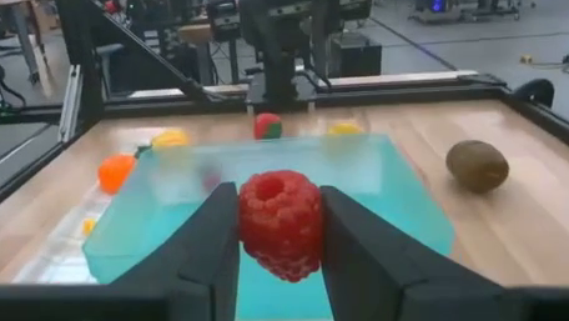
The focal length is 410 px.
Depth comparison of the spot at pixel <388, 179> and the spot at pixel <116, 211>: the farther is the spot at pixel <388, 179>.
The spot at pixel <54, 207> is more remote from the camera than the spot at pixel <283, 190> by 36.1 centimeters.
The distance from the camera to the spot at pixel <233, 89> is 86.4 centimeters.
